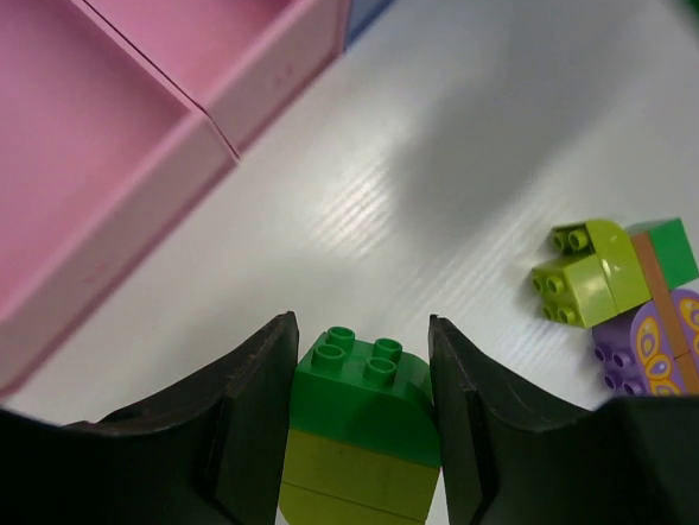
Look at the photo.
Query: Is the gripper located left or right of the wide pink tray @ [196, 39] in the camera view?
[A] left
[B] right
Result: B
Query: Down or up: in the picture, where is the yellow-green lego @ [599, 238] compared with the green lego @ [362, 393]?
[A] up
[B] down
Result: A
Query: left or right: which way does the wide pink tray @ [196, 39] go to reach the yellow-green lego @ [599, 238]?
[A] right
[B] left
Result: A
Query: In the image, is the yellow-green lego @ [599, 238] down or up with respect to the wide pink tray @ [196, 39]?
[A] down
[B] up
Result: A
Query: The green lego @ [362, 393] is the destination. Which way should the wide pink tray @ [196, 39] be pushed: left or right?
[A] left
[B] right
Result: B
